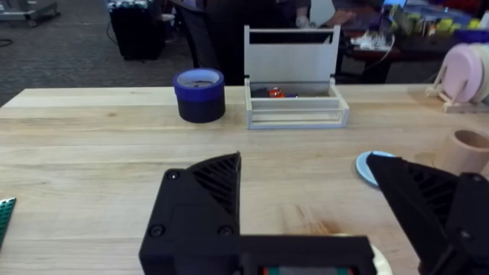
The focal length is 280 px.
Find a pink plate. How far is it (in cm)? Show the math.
Pixel: (462, 61)
Edges: (462, 44), (462, 101)
Size in pixels = 101 - 44 = 57 px
True size ≈ 11.0 cm
Distance from the camera = focal length · true size / size in pixels = 280 · 11.0 / 57 = 54.0 cm
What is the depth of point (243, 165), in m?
0.438
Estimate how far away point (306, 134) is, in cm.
50.3
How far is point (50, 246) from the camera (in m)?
0.325
